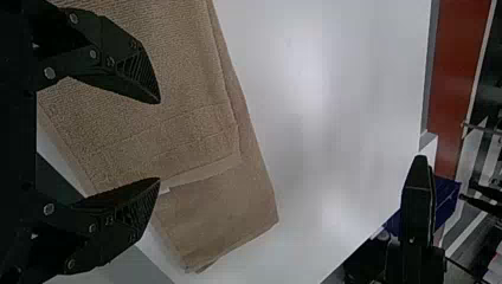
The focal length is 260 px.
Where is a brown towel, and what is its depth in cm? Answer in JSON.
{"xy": [214, 212], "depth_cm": 34.6}
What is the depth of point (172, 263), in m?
0.35
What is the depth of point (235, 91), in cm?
29.3
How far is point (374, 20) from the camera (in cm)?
38.7
